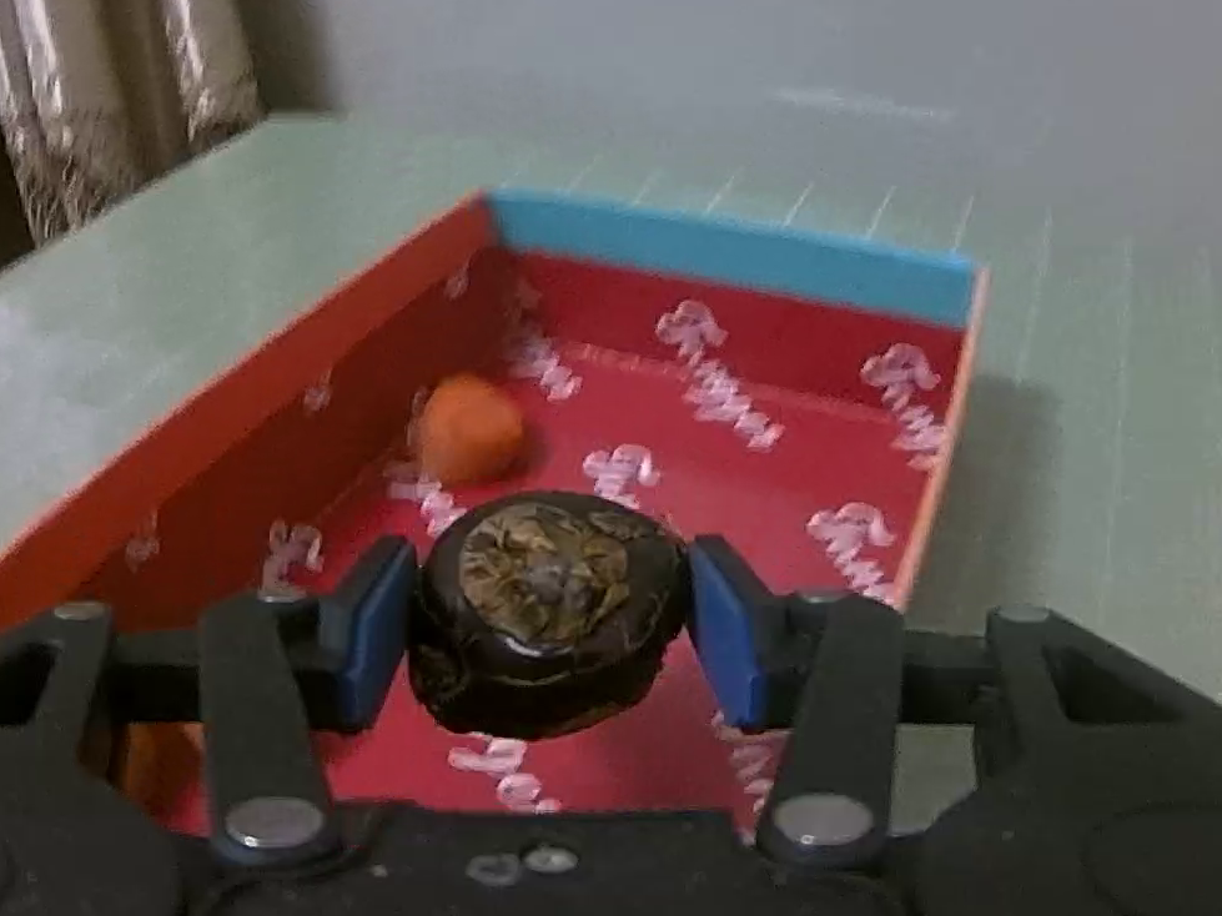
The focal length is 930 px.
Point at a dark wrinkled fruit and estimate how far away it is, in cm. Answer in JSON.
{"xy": [549, 599], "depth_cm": 11.7}
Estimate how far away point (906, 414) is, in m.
0.264
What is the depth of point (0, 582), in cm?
16.9
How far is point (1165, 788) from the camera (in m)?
0.052
